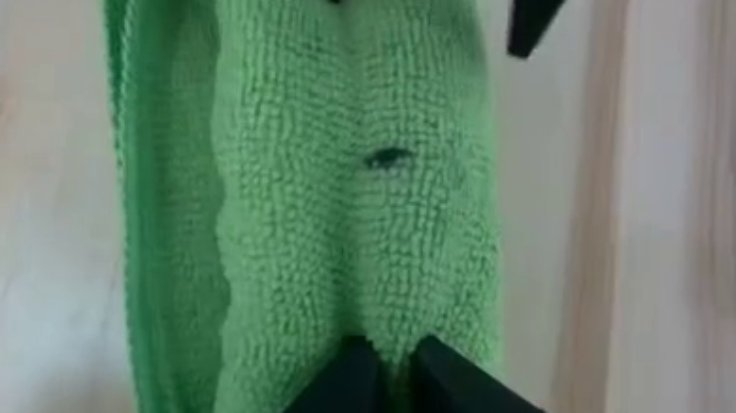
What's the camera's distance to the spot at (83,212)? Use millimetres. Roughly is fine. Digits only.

121

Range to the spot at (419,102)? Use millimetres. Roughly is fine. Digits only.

107

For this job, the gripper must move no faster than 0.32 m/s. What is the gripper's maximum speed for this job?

0.32 m/s

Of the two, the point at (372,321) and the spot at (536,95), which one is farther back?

spot at (536,95)

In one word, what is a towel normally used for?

Drying

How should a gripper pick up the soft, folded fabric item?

Pinch a fold and lift.

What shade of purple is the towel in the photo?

Not purple; it's green.

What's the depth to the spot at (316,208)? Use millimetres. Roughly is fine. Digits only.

102

